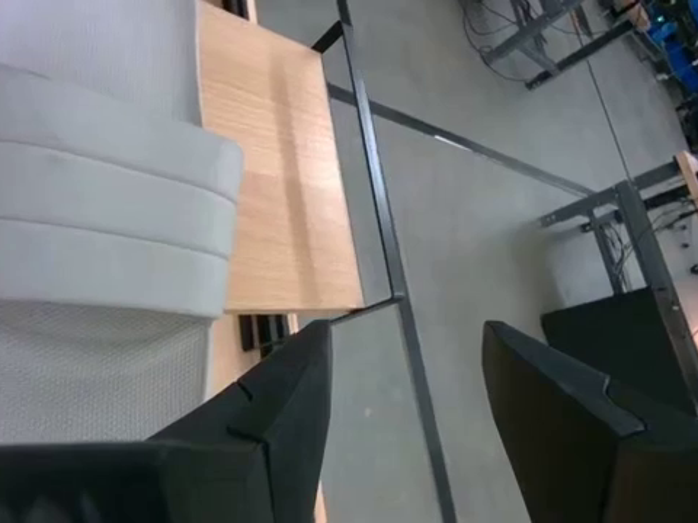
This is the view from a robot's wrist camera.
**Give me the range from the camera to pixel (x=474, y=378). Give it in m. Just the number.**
1.95

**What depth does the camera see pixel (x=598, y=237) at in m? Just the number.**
2.75

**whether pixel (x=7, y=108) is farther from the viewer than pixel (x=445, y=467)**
no

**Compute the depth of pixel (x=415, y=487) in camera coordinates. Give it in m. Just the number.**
1.57

